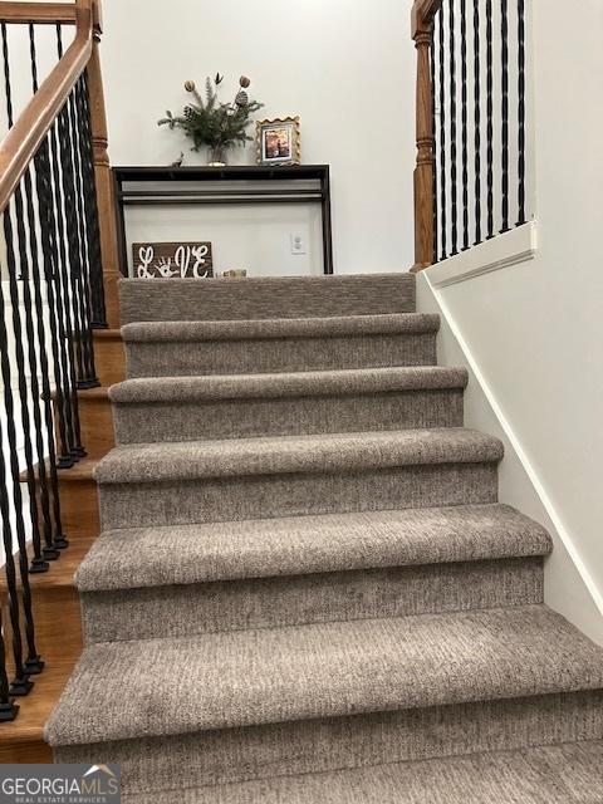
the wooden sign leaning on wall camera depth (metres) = 3.57
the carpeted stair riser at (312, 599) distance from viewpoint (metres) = 1.58
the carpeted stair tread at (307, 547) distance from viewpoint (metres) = 1.57
